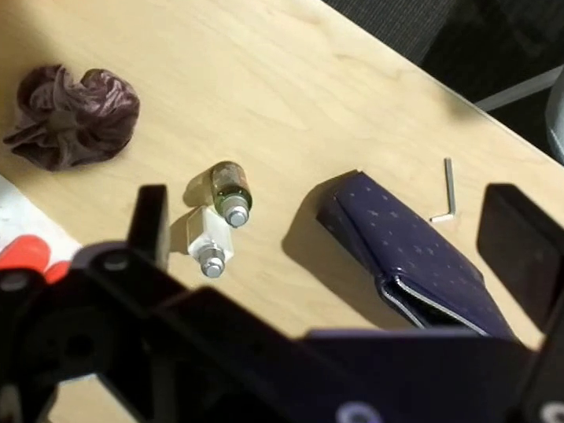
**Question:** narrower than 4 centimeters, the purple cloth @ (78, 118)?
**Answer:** Nope.

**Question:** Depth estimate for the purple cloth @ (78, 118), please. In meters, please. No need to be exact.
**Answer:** 0.42 meters.

